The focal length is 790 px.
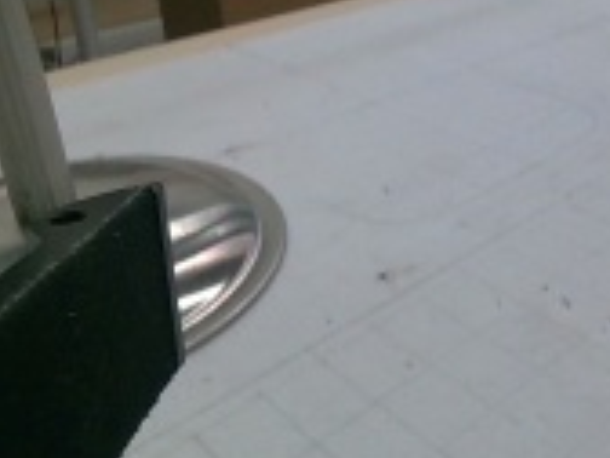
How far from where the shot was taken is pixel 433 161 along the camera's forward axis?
32.8 cm

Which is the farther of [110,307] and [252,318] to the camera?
[252,318]

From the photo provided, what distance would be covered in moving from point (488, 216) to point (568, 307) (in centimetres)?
6.0

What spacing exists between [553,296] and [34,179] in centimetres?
16.6

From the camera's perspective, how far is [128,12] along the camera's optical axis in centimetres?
280.4

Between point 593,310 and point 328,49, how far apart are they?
10.89 inches

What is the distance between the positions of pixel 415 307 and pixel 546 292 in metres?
0.04

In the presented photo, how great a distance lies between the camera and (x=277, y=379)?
0.23 meters

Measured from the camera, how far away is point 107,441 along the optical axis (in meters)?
0.08

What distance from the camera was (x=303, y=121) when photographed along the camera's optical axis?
37.6 cm

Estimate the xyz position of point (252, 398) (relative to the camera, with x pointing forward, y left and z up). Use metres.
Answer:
(0.221, 0.013, -0.045)

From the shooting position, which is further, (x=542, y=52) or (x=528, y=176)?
(x=542, y=52)

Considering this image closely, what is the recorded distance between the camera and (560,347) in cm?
22.1

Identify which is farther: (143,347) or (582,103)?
(582,103)

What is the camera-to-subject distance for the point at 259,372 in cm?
22.9

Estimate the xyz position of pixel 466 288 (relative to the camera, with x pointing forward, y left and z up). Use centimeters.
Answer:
(25.0, -5.2, -1.9)

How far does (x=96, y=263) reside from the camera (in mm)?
77

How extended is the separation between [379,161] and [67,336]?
10.52 inches

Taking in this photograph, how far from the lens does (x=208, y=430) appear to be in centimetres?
21.3

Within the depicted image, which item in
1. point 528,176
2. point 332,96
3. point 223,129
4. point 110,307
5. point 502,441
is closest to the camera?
point 110,307

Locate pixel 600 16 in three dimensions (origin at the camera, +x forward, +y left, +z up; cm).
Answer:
(49.3, -19.6, 14.2)

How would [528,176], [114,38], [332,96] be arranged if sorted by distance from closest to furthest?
1. [528,176]
2. [332,96]
3. [114,38]

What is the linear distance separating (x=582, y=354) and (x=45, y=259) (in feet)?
0.59
